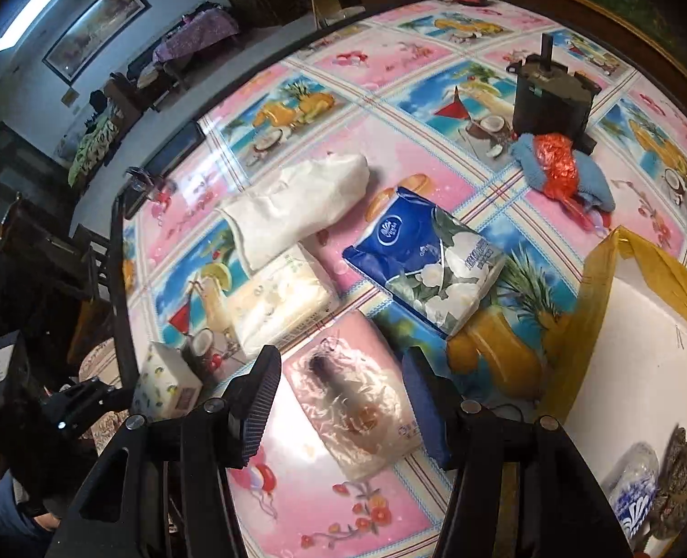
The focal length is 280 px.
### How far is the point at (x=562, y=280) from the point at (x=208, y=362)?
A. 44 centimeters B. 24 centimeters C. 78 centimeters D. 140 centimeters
B

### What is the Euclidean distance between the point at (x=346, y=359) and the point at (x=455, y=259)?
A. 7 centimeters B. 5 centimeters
A

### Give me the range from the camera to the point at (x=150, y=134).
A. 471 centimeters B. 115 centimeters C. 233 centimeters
C

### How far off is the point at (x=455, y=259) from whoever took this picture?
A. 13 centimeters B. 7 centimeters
A

